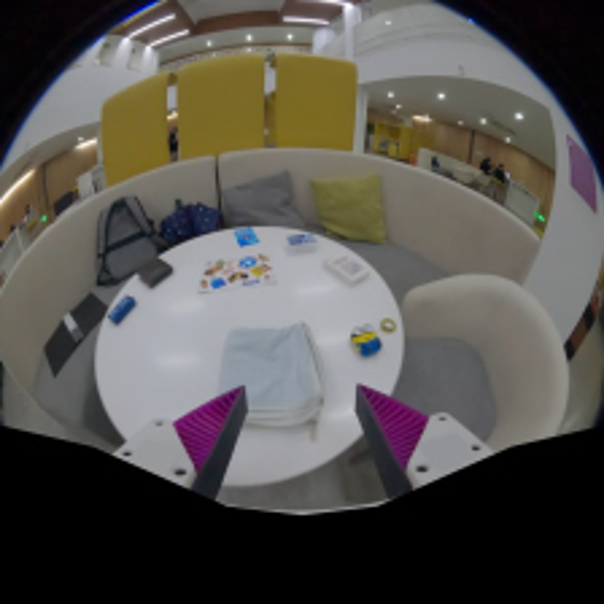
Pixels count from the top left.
(1) How far off is point (x=141, y=386) from point (x=233, y=111)? (Unit: m) Use a full sentence.
Solution: From point (x=233, y=111) to point (x=141, y=386) it is 1.50 m.
(2) Tell me the distance from the viewpoint to point (x=489, y=300). (Unit: m) Use a full sentence.
Solution: Point (x=489, y=300) sits 0.62 m from the camera.
(3) checking depth order, point (x=141, y=386) or point (x=419, y=233) nearer the camera? Use a full sentence.
Solution: From the camera's viewpoint, the closer of point (x=141, y=386) and point (x=419, y=233) is point (x=141, y=386).
(4) Please estimate how far point (x=489, y=300) lies from point (x=419, y=233). (Unit: m) Use a full sentence.
Solution: The real-world distance between point (x=489, y=300) and point (x=419, y=233) is approximately 0.67 m.
(5) Compute the depth of point (x=233, y=111) in camera coordinates. (Unit: m) Use a full sentence.
Solution: From the lens, point (x=233, y=111) is about 1.04 m away.
(6) How far away from the viewer does point (x=252, y=219) sit? (Unit: m) Use a full sentence.
Solution: Point (x=252, y=219) appears at a camera distance of 1.22 m.
